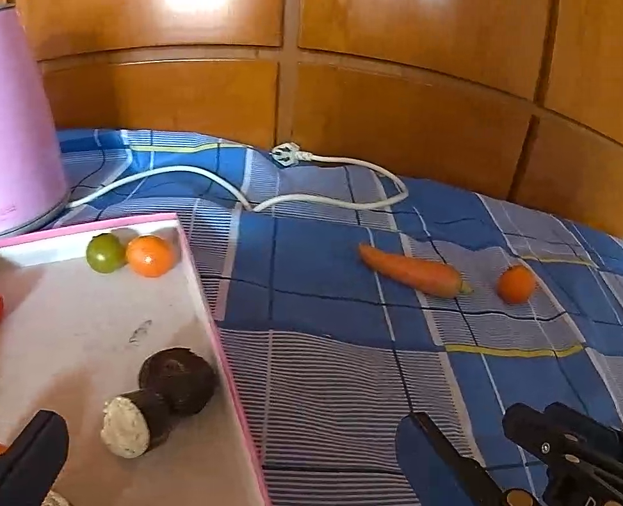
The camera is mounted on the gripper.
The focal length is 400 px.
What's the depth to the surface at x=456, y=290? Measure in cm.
~34.0 centimeters
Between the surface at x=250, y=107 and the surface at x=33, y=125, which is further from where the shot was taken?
the surface at x=250, y=107
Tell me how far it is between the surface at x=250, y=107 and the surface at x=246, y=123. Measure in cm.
~2.3 centimeters
